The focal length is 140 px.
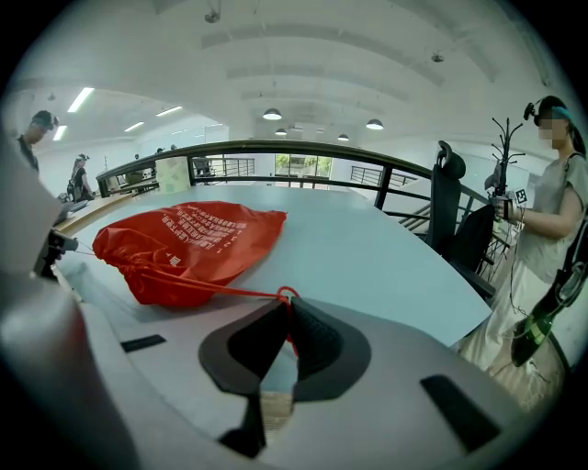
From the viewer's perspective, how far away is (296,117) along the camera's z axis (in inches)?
180.03

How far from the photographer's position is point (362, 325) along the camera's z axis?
0.210 ft

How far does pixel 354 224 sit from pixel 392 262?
0.520 feet

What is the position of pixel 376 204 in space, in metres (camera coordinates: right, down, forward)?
(0.628, -0.194, 0.923)

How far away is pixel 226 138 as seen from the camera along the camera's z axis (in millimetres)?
4188

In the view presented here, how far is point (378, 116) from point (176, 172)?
20.728 ft

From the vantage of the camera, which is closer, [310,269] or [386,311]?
[386,311]

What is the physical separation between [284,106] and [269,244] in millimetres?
5979

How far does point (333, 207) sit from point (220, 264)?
1.310ft

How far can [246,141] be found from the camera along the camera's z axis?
72.7 centimetres

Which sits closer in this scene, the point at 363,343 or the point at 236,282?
the point at 363,343

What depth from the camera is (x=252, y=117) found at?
14.840ft

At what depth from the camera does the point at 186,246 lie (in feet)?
0.574

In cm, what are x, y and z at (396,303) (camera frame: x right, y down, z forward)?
(13.4, 9.4, 13.9)

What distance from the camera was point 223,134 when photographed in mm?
4140

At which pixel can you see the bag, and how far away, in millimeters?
(188, 247), 176 millimeters

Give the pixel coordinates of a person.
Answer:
[551,212]

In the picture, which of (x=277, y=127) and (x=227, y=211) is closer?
(x=227, y=211)

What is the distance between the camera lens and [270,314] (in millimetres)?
85
